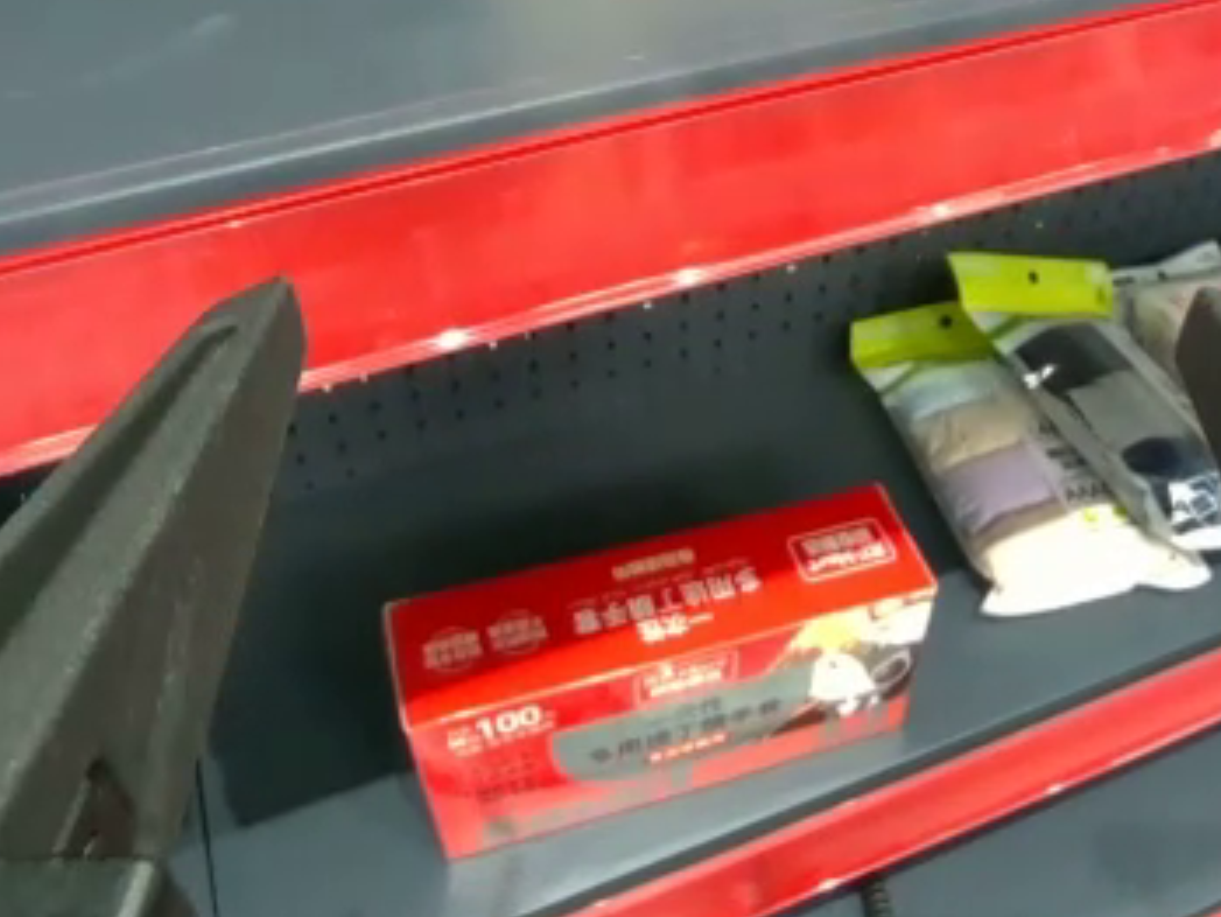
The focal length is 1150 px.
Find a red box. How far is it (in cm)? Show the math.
Location: (620, 673)
Edge pixels: (406, 734), (928, 603)
Size in pixels = sqrt((928 - 406)^2 + (734 - 603)^2) = 538 px
Actual size ≈ 23.9 cm
Distance = focal length * actual size / size in pixels = 1150 * 23.9 / 538 = 51.1 cm
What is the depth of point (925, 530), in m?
0.699
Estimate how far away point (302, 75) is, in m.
0.259
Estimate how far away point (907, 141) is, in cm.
27.3
